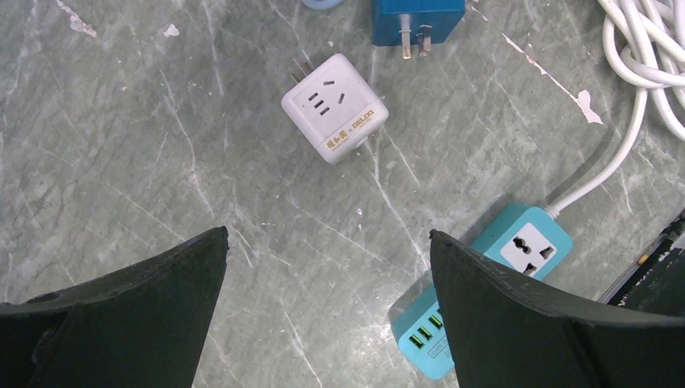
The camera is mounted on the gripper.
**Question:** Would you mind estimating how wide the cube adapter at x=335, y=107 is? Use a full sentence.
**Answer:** The width across the cube adapter at x=335, y=107 works out to 5.6 centimetres.

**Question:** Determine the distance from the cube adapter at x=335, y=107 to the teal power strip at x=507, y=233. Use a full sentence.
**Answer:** The distance separating the cube adapter at x=335, y=107 and the teal power strip at x=507, y=233 is roughly 16.4 centimetres.

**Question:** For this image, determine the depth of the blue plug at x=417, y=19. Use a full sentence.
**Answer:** From the lens, the blue plug at x=417, y=19 is about 24.5 centimetres away.

